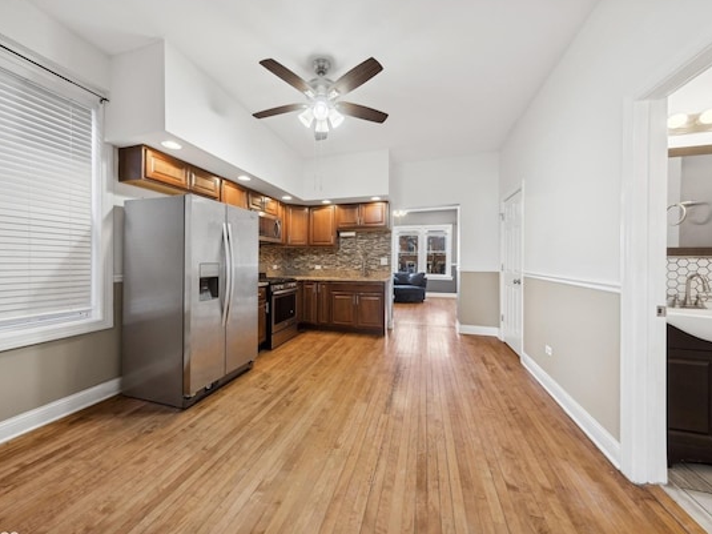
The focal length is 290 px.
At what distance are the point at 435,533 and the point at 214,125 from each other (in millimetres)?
3322

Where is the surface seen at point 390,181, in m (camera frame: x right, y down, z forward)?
(0.53, -1.37, 4.76)

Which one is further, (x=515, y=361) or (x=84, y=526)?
(x=515, y=361)

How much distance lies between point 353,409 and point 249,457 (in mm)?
876

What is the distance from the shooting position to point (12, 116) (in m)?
1.85

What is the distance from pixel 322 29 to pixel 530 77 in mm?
2007

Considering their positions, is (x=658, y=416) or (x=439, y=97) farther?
(x=439, y=97)

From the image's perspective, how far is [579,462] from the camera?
72.1 inches

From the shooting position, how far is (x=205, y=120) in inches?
102

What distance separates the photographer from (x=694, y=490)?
167 cm

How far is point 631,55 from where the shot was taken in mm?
1753

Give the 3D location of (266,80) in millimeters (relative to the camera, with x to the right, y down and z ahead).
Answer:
(-841, -1738, 2671)

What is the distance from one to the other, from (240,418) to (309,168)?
3839mm

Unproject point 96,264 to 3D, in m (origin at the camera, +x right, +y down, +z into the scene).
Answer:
(-2.19, -0.02, 2.32)

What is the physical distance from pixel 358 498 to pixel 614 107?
266 centimetres

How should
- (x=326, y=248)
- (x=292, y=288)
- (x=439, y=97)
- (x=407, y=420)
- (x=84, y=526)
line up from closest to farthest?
(x=84, y=526) < (x=407, y=420) < (x=439, y=97) < (x=292, y=288) < (x=326, y=248)

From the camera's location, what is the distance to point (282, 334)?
13.3 feet

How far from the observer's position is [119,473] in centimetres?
156

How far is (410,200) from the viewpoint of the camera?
204 inches

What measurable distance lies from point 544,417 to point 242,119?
3.91m

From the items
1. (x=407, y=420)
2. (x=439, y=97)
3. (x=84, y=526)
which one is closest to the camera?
(x=84, y=526)

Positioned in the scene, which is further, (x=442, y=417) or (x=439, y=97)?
(x=439, y=97)

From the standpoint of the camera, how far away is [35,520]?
1247mm
